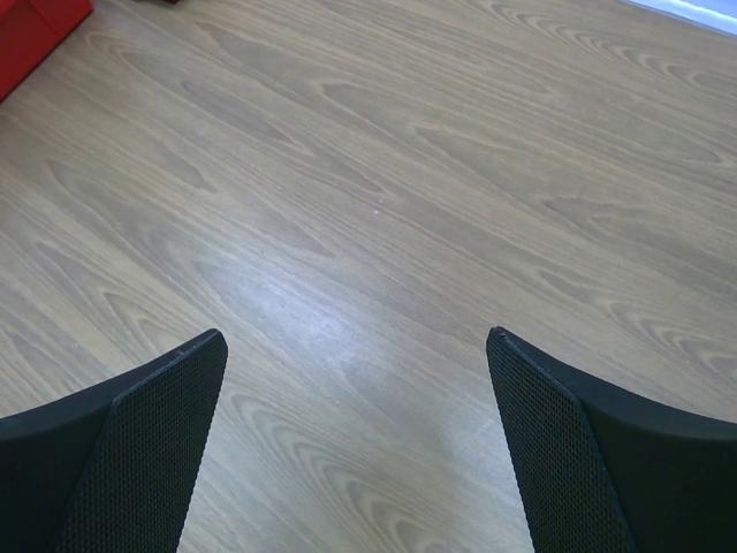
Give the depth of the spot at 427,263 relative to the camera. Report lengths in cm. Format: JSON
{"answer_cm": 36.6}

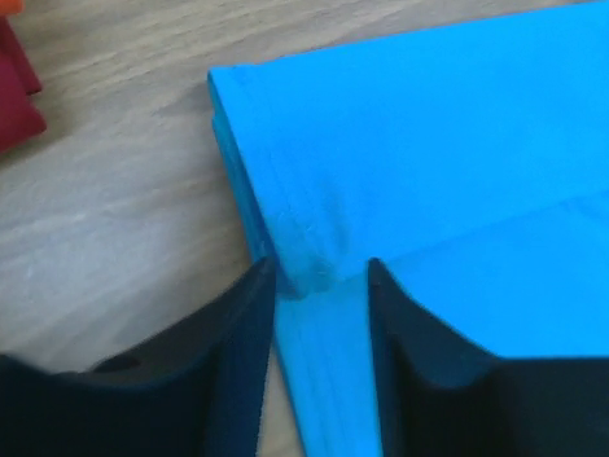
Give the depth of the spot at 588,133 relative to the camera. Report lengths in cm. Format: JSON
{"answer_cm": 22.4}

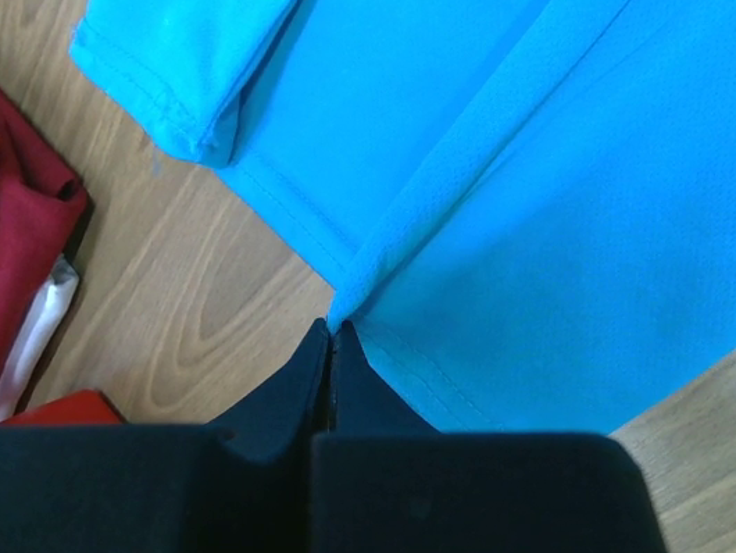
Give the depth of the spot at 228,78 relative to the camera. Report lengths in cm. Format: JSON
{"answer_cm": 18.5}

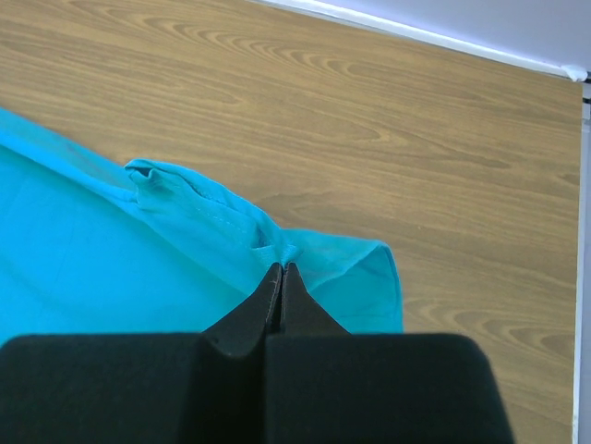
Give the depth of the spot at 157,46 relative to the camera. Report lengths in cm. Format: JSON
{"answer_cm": 39.7}

